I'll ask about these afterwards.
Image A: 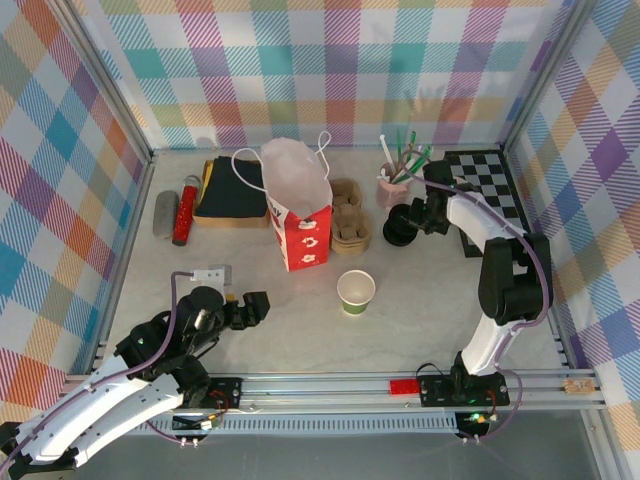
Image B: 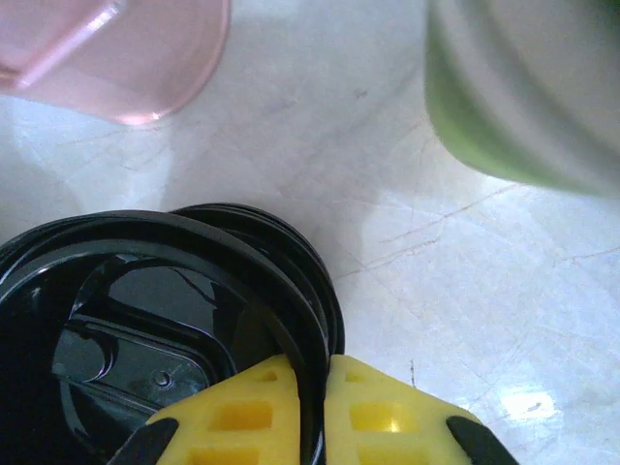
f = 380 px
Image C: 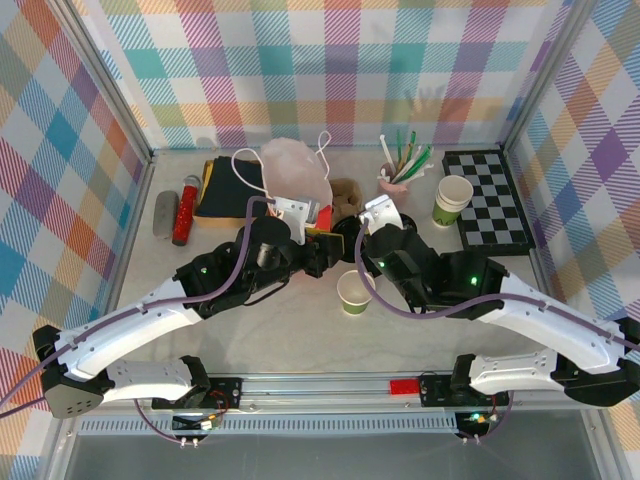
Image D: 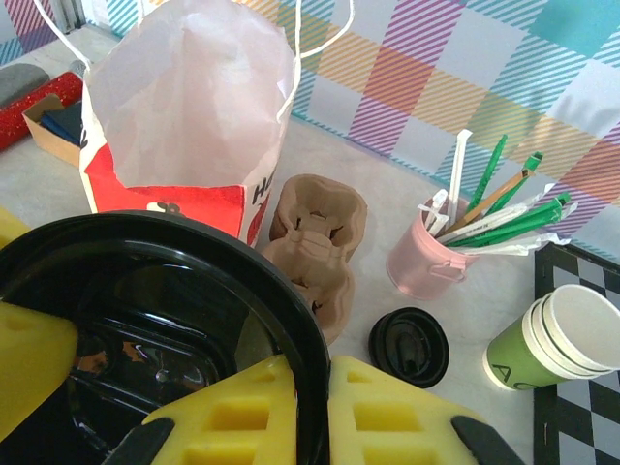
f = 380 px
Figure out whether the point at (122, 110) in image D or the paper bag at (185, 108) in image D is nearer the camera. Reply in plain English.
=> The point at (122, 110) in image D, it seems.
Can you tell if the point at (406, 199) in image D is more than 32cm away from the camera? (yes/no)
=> yes
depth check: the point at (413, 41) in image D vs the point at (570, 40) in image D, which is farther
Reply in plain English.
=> The farther one is the point at (413, 41) in image D.
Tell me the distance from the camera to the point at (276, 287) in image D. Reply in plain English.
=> Close to 7.8cm.
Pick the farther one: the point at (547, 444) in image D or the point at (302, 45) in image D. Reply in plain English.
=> Probably the point at (302, 45) in image D.
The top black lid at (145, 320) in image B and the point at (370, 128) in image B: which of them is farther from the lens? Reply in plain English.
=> That's the point at (370, 128) in image B.
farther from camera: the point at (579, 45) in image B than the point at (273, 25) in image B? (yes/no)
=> no
